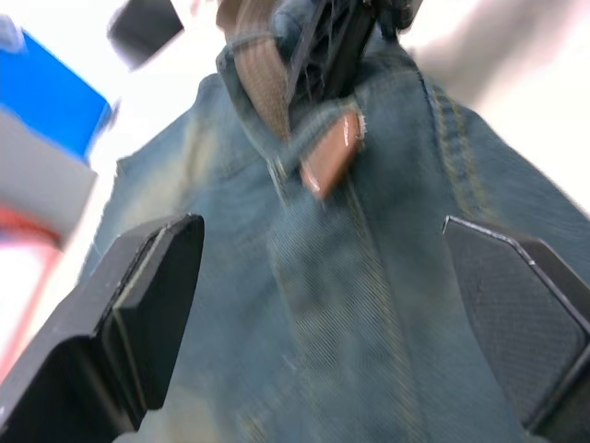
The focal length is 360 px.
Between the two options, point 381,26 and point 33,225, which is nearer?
point 381,26

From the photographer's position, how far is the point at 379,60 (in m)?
0.188

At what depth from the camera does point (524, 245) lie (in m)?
0.076

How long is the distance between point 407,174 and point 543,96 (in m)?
0.069

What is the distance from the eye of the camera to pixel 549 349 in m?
0.064

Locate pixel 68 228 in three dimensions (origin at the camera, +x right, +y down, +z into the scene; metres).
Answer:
(-0.279, 0.010, 0.449)

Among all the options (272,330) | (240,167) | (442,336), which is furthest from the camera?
(240,167)

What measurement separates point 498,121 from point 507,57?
0.041m

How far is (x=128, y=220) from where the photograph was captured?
14.58 inches

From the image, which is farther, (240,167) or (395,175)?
(240,167)

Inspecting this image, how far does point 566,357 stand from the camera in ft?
0.199

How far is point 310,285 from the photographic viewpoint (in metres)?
0.160

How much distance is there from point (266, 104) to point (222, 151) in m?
0.077

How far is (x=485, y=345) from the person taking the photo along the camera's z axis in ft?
0.307

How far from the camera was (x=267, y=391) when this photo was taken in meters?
0.165

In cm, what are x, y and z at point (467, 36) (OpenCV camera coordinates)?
(9.8, -10.3, 20.1)

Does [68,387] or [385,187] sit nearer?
[68,387]

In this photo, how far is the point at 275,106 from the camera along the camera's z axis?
0.236m

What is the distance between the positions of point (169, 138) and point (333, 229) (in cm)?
30.1

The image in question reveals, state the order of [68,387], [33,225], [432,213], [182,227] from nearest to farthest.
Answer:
1. [68,387]
2. [182,227]
3. [432,213]
4. [33,225]

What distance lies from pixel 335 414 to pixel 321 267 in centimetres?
5.8

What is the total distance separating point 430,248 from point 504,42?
125 millimetres

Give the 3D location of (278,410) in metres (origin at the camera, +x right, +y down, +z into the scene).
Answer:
(-0.006, 0.082, 0.157)
